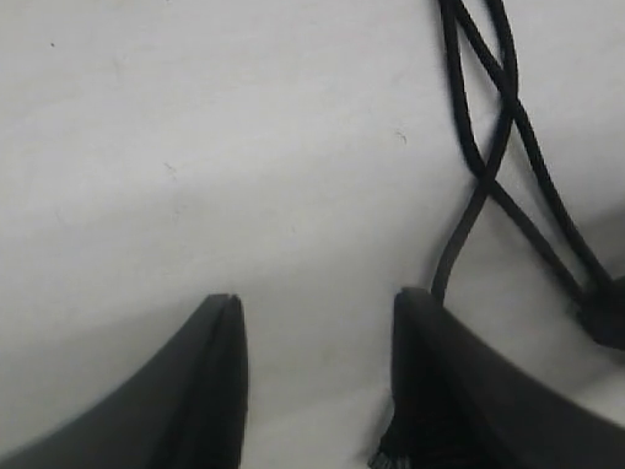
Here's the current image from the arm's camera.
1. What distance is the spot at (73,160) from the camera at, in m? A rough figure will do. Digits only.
0.27
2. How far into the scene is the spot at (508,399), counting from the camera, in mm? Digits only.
76
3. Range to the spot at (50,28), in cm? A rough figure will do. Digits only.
27
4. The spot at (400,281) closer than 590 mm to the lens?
yes
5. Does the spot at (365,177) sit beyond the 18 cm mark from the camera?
yes
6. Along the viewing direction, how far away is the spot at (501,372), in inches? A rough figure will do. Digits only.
3
